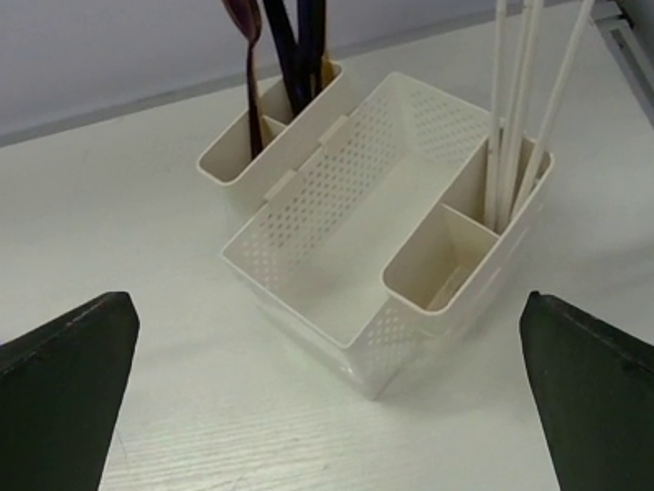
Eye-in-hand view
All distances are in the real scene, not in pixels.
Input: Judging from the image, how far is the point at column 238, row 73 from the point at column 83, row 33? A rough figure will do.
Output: 16 centimetres
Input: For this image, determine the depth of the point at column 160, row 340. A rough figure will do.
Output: 54 centimetres
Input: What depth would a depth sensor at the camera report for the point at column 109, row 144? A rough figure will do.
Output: 67 centimetres
